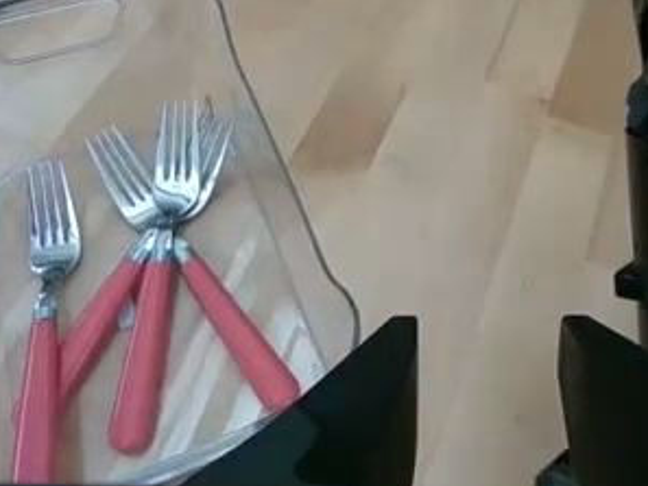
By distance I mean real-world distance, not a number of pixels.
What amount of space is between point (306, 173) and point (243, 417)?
0.504 ft

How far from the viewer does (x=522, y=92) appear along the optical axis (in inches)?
18.32

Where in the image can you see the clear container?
[46, 7]

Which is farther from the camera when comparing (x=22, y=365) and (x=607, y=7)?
(x=607, y=7)

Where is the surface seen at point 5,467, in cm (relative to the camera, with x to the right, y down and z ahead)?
(-14.7, 10.5, 35.6)

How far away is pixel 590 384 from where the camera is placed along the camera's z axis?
0.285 ft

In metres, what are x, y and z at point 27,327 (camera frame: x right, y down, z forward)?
(-0.153, 0.044, 0.394)

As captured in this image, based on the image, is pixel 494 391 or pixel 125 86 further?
pixel 125 86

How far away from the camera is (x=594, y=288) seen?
38.5 cm

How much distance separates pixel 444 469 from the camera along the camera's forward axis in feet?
1.118

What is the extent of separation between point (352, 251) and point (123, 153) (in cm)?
15.1

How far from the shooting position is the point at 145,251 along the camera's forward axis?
0.399m

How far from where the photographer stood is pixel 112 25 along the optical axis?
513 mm

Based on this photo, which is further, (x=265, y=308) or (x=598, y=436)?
(x=265, y=308)

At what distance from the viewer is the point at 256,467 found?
0.063 meters

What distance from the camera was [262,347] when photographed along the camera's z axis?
36.8cm

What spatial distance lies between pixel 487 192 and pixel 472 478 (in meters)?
0.171

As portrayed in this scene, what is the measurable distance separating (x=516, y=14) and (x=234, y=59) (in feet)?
0.681
